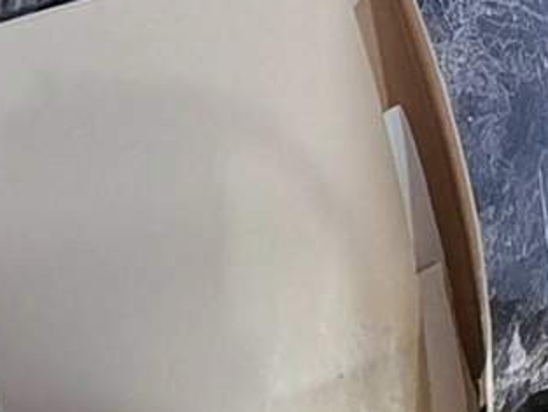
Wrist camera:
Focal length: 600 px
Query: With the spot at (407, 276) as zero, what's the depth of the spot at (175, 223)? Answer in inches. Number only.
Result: -1.5
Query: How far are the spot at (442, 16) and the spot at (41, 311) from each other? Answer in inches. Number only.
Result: 5.2
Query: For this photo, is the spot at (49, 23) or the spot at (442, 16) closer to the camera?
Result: spot at (49, 23)
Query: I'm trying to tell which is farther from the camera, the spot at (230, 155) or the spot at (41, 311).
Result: spot at (230, 155)
